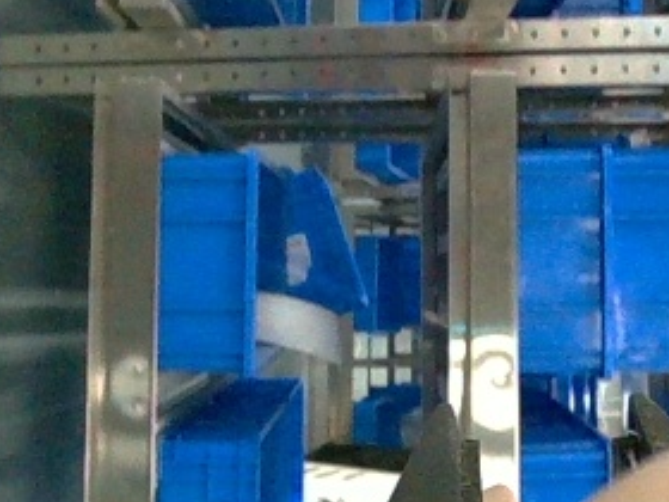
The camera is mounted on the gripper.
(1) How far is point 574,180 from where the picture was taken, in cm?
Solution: Estimated at 141.0 centimetres.
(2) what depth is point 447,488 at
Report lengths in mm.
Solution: That's 89 millimetres.
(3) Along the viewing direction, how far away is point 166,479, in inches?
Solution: 58.4 inches or so.
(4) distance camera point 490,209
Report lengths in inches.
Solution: 54.3 inches.
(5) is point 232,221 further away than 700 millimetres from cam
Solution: yes
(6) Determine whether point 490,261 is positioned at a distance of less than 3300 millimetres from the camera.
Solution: yes
